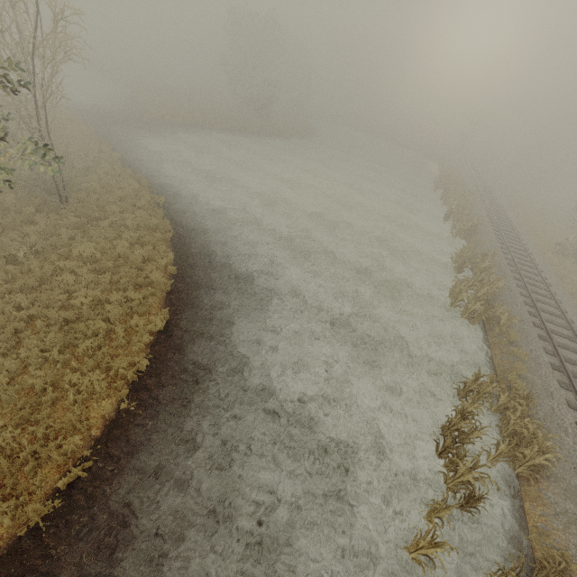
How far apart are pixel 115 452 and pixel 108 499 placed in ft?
3.31

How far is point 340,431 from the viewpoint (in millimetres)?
9102

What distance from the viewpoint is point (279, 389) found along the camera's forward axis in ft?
31.9

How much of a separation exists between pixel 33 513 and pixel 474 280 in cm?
2045

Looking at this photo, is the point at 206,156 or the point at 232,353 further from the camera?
the point at 206,156

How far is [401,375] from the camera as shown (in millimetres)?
11438

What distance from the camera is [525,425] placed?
8758 millimetres

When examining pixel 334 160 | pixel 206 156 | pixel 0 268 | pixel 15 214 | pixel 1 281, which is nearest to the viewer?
pixel 1 281

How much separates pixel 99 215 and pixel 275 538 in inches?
618

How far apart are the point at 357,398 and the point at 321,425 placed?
1830 mm

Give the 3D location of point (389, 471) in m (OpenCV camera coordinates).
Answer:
(2.99, 5.38, 8.50)

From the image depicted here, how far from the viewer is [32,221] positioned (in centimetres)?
1355

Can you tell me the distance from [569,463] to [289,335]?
982 cm

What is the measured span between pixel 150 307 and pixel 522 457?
13106 mm

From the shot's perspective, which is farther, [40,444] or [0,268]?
[0,268]

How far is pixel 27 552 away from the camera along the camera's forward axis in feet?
18.6

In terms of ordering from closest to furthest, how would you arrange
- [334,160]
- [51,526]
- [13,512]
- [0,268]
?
[13,512] → [51,526] → [0,268] → [334,160]

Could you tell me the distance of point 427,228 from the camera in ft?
81.6

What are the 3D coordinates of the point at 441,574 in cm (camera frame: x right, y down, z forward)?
(364, 683, 688)

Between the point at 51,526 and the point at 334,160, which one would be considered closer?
the point at 51,526

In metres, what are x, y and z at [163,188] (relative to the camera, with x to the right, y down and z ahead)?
(-8.49, -6.77, 19.61)
